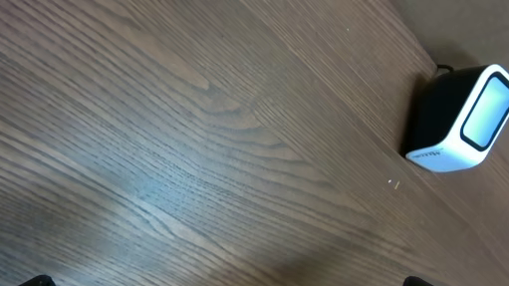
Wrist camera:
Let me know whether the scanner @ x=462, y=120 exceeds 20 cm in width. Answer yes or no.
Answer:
No
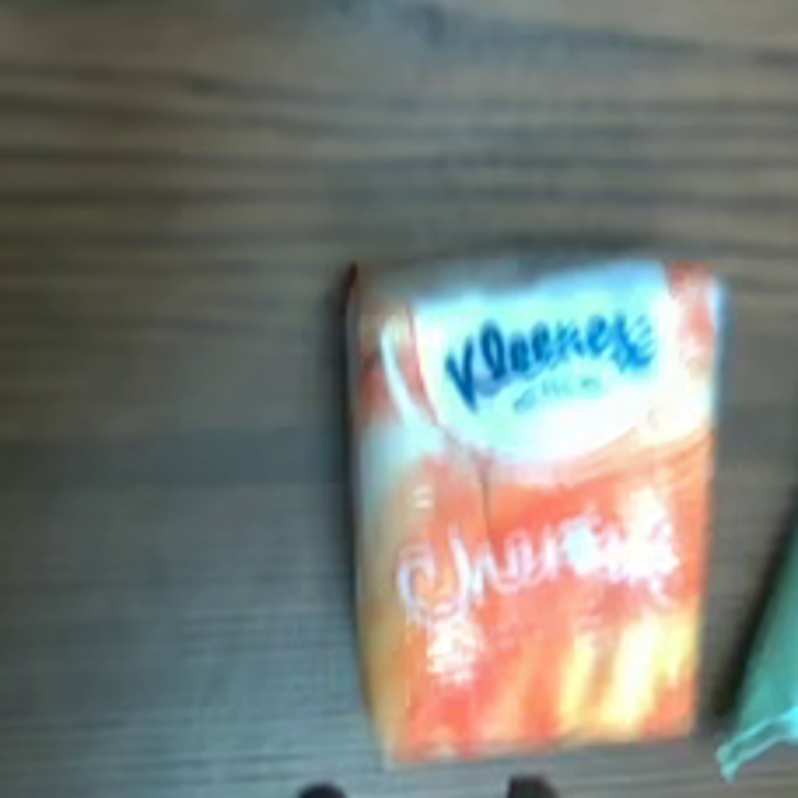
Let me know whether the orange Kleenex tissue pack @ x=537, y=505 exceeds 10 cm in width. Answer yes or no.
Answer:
No
